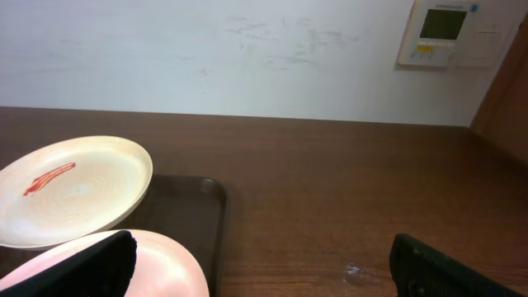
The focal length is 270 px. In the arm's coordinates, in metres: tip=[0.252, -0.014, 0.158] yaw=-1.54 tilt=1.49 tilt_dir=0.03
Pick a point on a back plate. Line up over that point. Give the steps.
Back plate: pixel (74, 190)
Spot straight below the gripper: below the image
Offset right in the image ≈ -0.239 m
Offset up in the image ≈ 0.208 m
Image right, in the arm's axes = (cos(yaw), sin(yaw)) = (cos(-1.54), sin(-1.54)) = (0.031, -1.000)
Image up, in the arm's axes = (-sin(yaw), cos(yaw)) = (1.000, 0.031)
Move = offset right × image right + offset up × image up = -0.239 × (0.031, -1.000) + 0.208 × (1.000, 0.031) = (0.201, 0.245) m
Goal = tip + move = (0.252, -0.014) + (0.201, 0.245) = (0.453, 0.231) m
Distance to move = √(0.201² + 0.245²) = 0.317 m
Lined up before the move (within 0.02 m)? 0.317 ≥ 0.02, so no
